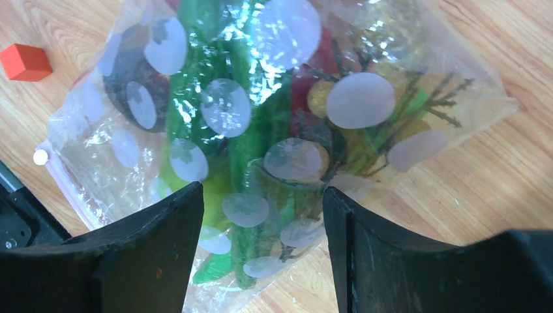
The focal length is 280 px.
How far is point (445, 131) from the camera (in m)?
0.12
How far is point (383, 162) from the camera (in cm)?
13.2
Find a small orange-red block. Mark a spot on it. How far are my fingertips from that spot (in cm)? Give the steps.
Where the fingertips would meet: pixel (262, 188), depth: about 14.9 cm
Small orange-red block: pixel (23, 59), depth: about 25.1 cm
Forward = object depth - fingertip depth = 25.1 - 14.9 = 10.2 cm
Right of the fingertips: about -22.1 cm
Down from the fingertips: about -10.5 cm
Straight-line distance = sqrt(forward^2 + right^2 + down^2) = sqrt(10.2^2 + (-22.1)^2 + (-10.5)^2) = 26.5 cm
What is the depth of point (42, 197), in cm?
30.7
